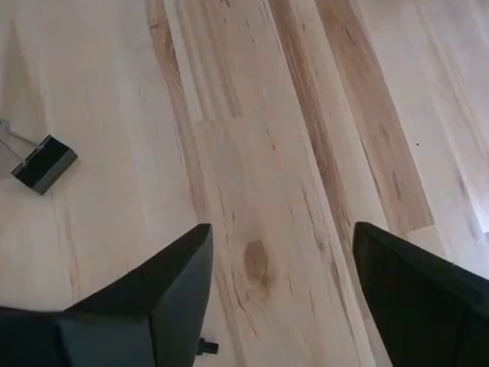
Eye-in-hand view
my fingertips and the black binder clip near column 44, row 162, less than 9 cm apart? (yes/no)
no

